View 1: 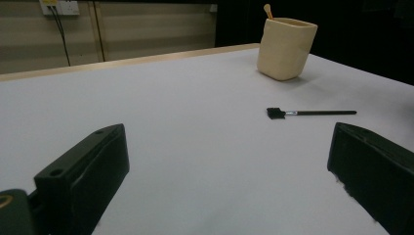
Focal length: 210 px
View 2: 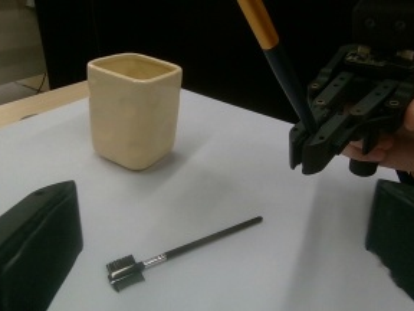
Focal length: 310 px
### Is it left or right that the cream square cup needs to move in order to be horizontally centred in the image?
right

